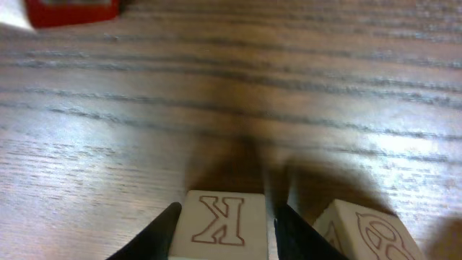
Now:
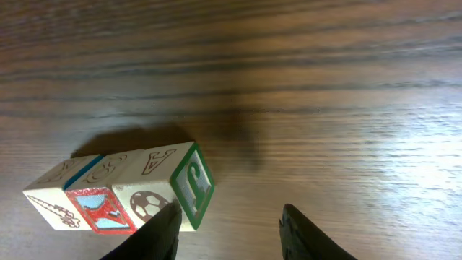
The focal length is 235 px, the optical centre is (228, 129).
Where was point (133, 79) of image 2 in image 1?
[400, 106]
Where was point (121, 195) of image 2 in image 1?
out of view
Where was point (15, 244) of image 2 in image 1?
out of view
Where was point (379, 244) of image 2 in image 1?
out of view
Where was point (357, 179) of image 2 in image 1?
out of view
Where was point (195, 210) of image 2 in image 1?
out of view
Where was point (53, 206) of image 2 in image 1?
out of view
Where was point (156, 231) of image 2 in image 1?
on the gripper
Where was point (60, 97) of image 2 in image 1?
[243, 108]
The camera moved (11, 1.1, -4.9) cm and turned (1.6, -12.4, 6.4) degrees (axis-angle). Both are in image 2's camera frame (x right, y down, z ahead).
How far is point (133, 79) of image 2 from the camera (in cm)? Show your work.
Match in image 1: (400, 106)
Lens distortion: small
Without the rotation = (400, 106) rotated by (-1.6, 12.4, -6.4) degrees = (489, 82)
Parallax in x = 489 - 133 = 356 px
Pixels from centre = 489 - 228 = 261 px
Depth = (focal length * move right - pixels from centre * move ahead) / parallax = (235 * 11 - 261 * (-4.9)) / 356 = (2585 - (-1278.9)) / 356 = 3863.9 / 356 = 10.9 cm
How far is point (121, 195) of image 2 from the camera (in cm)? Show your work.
Match in image 1: out of view, so can't triangulate
Estimated depth: about 10.0 cm
